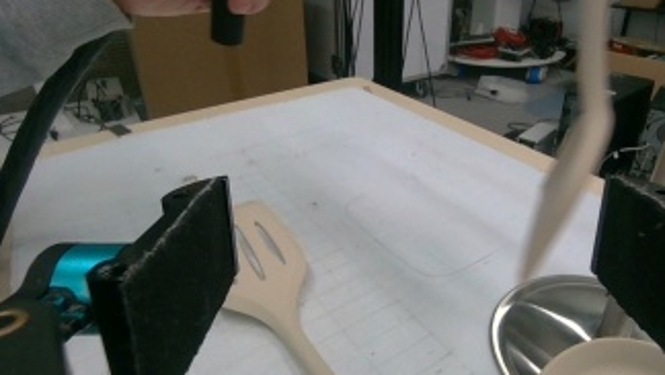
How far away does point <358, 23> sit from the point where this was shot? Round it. around 163 centimetres
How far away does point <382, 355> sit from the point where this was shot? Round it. around 29 centimetres
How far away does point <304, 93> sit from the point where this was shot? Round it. around 82 centimetres
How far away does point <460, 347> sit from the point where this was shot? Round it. around 30 centimetres
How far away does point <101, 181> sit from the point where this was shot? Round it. around 53 centimetres
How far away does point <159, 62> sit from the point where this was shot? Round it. around 187 centimetres
